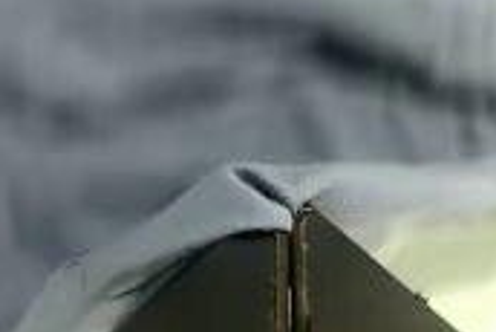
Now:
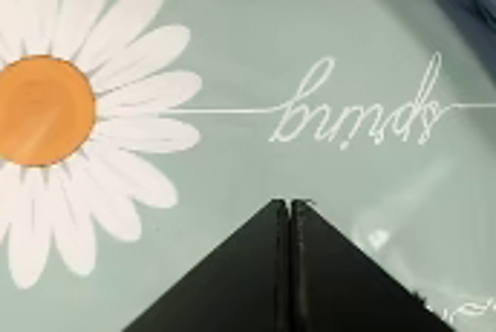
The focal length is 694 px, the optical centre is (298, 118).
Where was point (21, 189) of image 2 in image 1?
out of view
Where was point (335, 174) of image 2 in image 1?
out of view
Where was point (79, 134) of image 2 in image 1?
out of view
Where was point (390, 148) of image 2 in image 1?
out of view
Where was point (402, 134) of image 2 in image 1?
out of view
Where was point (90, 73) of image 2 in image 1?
out of view
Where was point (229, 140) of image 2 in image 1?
out of view
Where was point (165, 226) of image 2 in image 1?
out of view
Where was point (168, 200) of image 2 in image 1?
out of view
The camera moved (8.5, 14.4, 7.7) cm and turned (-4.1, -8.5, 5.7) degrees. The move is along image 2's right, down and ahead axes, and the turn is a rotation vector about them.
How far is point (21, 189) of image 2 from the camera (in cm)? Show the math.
Same point in image 1: out of view, so can't triangulate
Depth ≈ 23.7 cm
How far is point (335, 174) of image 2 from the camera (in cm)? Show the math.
Same point in image 1: out of view, so can't triangulate
Depth ≈ 31.3 cm
